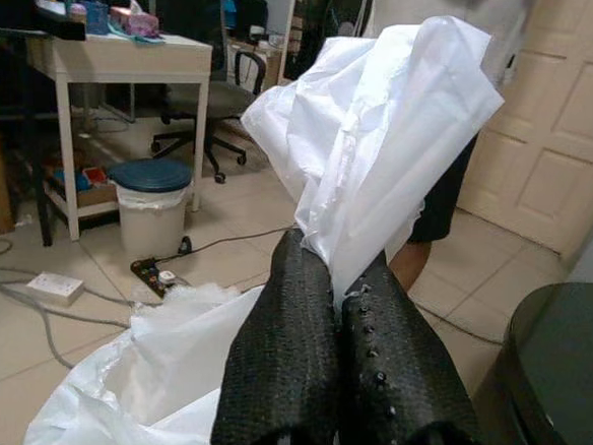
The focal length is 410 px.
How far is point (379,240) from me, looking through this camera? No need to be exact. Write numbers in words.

eight centimetres

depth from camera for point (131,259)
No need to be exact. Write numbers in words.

one hundred forty-four centimetres

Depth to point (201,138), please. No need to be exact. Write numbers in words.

one hundred sixty-seven centimetres

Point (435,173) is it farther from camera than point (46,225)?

no

